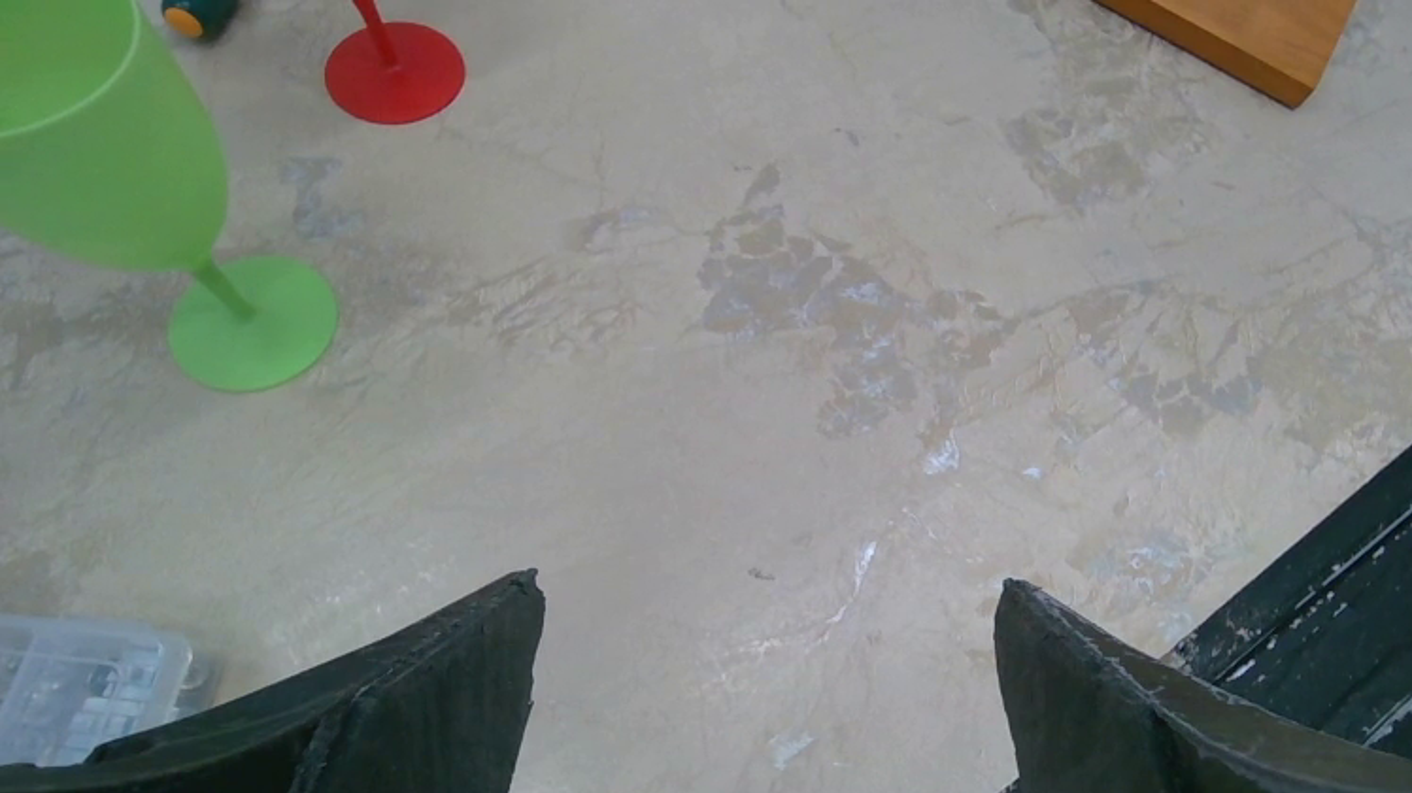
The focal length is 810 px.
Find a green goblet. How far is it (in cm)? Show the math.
Location: (114, 168)
Opposite edges: (57, 251), (217, 141)
Span in pixels = √((217 - 57)² + (251 - 141)²) = 194 px
Actual span ≈ 6.4 cm
Distance = focal length × actual span / span in pixels = 810 × 6.4 / 194 = 26.7 cm
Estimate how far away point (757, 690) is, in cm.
36.1
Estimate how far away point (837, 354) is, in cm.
42.9
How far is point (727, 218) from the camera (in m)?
0.451
